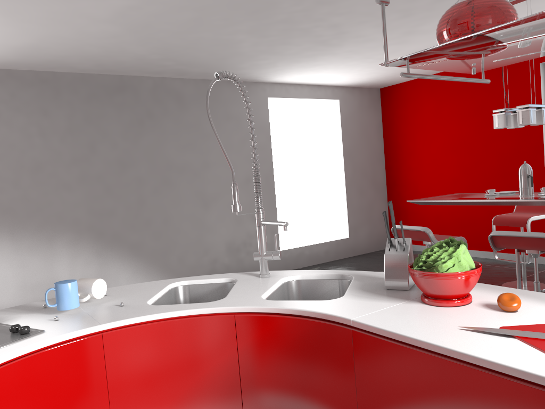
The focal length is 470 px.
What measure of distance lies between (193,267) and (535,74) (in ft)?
15.5

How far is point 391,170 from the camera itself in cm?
759

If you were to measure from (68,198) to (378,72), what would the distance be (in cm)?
418

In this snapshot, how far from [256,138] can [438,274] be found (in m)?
5.03

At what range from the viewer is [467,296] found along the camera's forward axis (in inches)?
59.5

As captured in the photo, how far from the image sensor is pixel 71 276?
5.01 metres

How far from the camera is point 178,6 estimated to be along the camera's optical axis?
134 inches

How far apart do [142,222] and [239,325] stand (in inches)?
158

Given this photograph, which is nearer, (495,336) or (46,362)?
(495,336)

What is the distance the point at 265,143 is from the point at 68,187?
101 inches

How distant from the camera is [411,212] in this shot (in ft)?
24.1

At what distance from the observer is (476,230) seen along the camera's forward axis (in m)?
6.46

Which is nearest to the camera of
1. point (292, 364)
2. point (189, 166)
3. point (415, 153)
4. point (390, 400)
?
point (390, 400)

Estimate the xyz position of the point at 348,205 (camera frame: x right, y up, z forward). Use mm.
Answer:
(1172, -12, 7246)

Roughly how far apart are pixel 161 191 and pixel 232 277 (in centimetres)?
358

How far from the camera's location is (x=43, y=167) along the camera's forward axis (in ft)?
15.9

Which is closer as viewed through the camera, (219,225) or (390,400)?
(390,400)

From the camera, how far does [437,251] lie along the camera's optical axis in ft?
5.07

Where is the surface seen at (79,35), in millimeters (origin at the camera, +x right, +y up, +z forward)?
(-1576, 1376, 3856)

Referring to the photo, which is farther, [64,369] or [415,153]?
[415,153]

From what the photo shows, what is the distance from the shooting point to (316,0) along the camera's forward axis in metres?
3.50

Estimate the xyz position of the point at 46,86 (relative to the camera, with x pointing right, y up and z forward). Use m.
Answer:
(-2.33, 1.22, 4.87)

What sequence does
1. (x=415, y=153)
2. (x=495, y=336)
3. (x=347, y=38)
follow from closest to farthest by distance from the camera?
(x=495, y=336)
(x=347, y=38)
(x=415, y=153)
